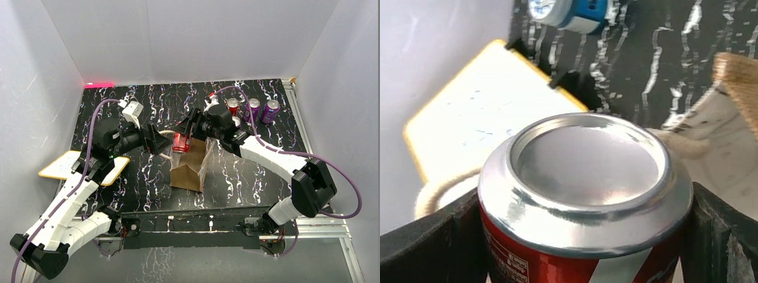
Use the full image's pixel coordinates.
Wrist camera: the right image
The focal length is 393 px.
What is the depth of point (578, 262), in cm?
9.6
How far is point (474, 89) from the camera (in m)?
0.576
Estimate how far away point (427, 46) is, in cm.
60.8
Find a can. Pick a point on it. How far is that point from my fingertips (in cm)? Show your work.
Where the fingertips would meet: pixel (590, 188), depth ≈ 14.9 cm
Can: pixel (580, 250), depth ≈ 9.5 cm
Ahead = object depth - fingertip depth = 9.5 - 14.9 = -5.4 cm
Right of the fingertips ≈ 0.1 cm
Down from the fingertips ≈ 0.9 cm
Straight-line distance = √(ahead² + right² + down²) = √((-5.4)² + 0.1² + 0.9²) = 5.5 cm
